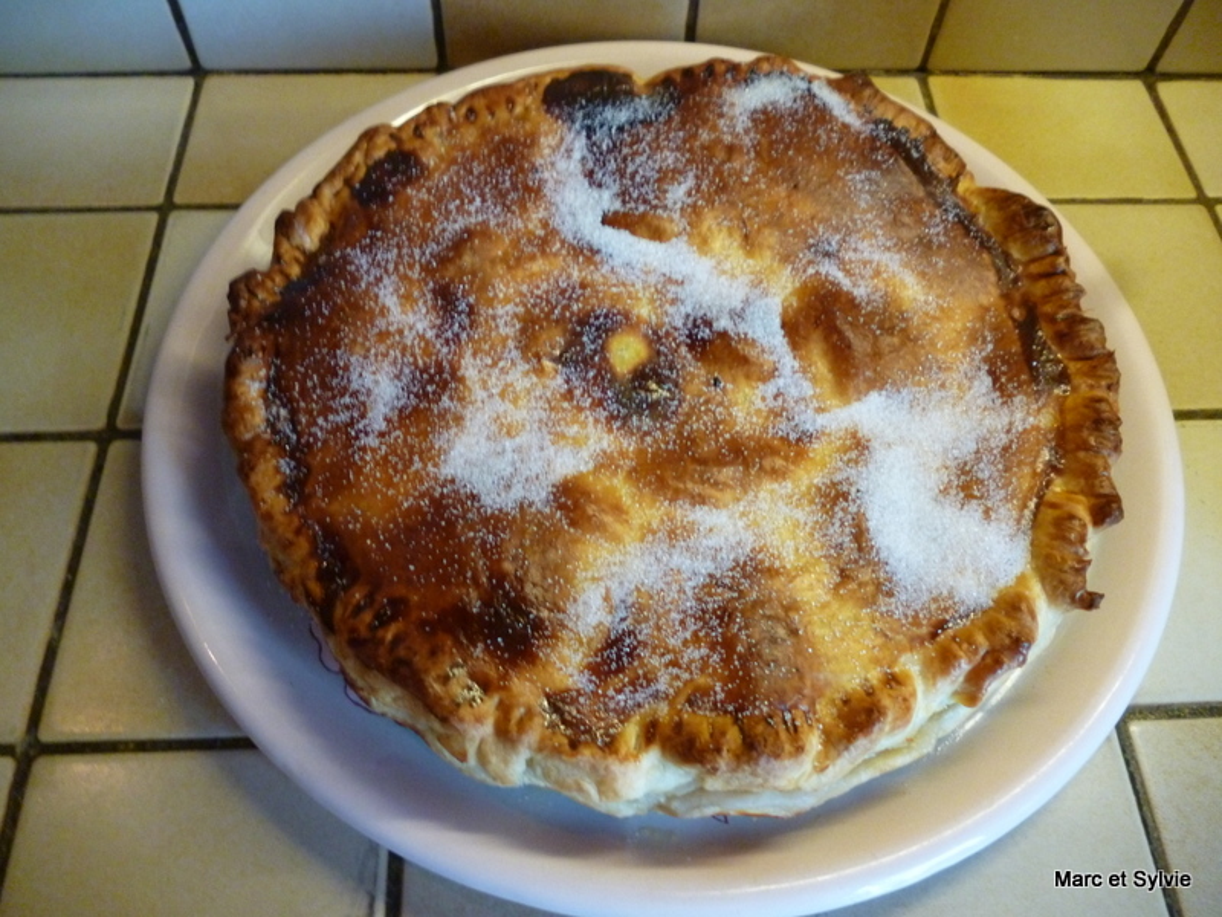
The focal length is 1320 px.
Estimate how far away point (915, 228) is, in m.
0.424
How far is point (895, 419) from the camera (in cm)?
39.1
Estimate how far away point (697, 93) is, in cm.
44.7
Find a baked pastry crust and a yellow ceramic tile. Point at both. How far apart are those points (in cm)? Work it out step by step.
Baked pastry crust: at (675, 430), depth ≈ 38.8 cm
Yellow ceramic tile: at (124, 635), depth ≈ 41.2 cm
Difference in the image plane ≈ 18.3 cm
Depth difference = 41.2 - 38.8 = 2.4 cm
Total distance = sqrt(difference in the image plane^2 + depth difference^2) = sqrt(18.3^2 + 2.4^2) = 18.5 cm
